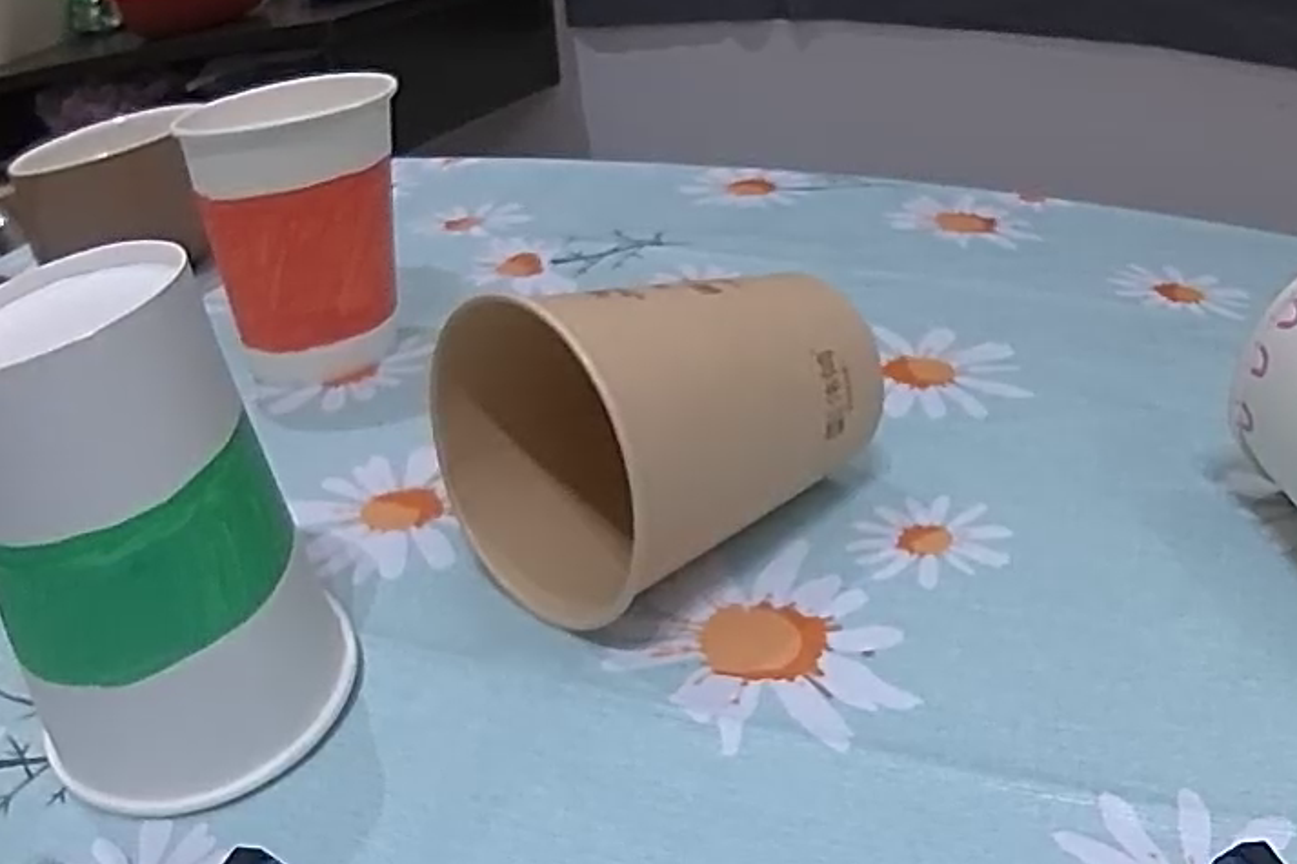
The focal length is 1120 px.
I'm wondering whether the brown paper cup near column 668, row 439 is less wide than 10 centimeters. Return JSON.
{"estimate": true}

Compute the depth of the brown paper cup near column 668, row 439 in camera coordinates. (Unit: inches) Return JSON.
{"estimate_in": 8.2}

